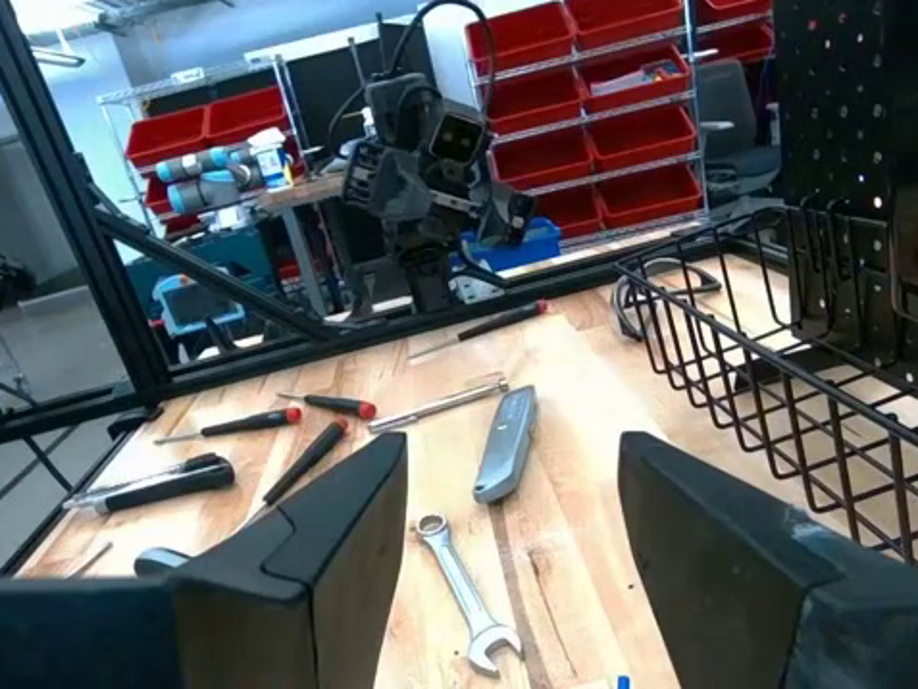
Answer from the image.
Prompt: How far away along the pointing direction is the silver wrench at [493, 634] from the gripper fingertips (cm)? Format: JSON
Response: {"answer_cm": 13.8}

